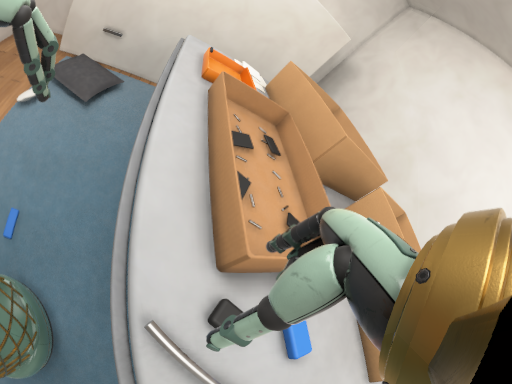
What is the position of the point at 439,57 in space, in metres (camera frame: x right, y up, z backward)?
(1.764, 1.293, -1.113)

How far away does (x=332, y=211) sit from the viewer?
0.10m

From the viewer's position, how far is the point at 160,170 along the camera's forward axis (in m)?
0.35

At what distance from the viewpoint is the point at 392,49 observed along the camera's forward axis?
5.065 ft

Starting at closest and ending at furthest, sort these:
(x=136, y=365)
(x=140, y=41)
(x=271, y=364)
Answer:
(x=136, y=365), (x=271, y=364), (x=140, y=41)

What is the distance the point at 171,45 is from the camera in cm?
138.9

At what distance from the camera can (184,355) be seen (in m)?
0.18

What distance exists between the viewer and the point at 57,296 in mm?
500

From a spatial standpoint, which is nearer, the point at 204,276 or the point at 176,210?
the point at 204,276

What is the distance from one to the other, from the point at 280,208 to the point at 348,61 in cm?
246.7

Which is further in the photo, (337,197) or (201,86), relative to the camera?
(337,197)

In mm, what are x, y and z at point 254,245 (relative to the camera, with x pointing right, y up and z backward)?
(-3, -107, -404)

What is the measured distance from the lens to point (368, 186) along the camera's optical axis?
92.1 centimetres

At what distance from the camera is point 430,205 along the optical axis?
1151mm

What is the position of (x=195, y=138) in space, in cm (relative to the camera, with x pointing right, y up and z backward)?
(-14.3, 12.7, -46.4)

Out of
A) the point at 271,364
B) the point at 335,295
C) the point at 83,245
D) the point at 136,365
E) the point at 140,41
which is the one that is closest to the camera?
the point at 335,295

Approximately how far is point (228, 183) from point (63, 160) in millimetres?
1122

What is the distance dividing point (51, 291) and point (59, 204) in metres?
0.42

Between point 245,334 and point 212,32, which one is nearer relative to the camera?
point 245,334

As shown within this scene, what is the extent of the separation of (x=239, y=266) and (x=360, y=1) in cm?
276.8

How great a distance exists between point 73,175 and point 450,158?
248.0cm

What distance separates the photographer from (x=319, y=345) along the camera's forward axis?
36.2cm

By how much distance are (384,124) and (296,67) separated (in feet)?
3.92
